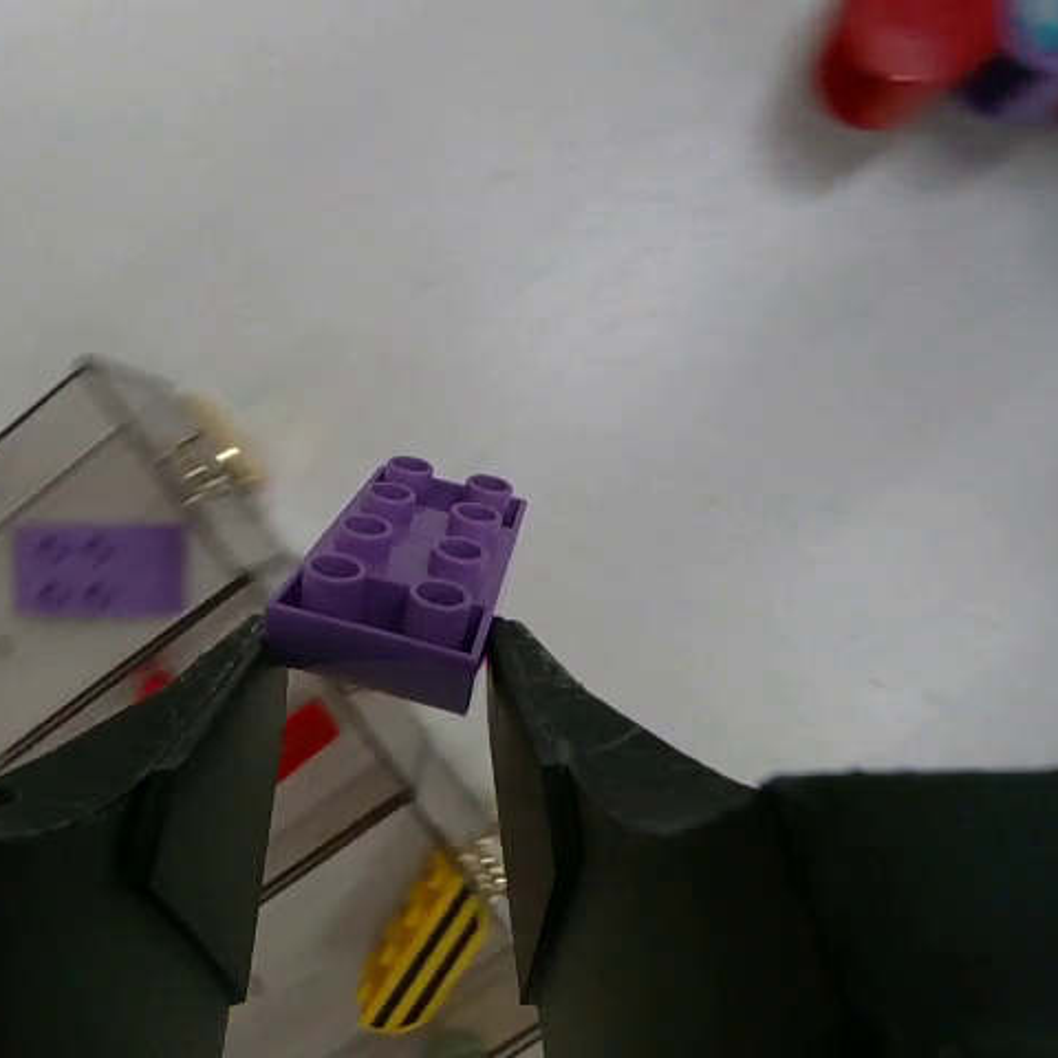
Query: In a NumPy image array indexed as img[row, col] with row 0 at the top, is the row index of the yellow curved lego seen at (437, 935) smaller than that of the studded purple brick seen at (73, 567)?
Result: No.
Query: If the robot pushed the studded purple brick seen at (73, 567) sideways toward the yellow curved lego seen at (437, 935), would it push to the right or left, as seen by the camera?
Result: Right.
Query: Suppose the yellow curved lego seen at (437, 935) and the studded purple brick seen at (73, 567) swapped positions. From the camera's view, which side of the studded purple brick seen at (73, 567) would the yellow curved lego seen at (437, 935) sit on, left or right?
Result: Left.
